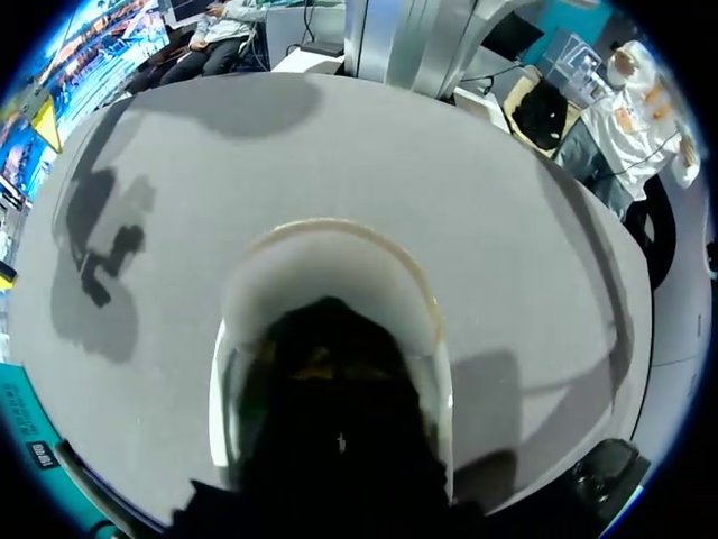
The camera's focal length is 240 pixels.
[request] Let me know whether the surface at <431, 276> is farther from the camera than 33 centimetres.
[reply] No.
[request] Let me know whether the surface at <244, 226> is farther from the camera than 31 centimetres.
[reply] No.
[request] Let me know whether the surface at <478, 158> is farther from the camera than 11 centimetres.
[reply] Yes.
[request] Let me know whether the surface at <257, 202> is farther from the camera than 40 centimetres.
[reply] No.
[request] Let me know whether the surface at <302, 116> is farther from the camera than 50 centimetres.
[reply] No.
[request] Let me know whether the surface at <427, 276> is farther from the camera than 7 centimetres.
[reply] Yes.
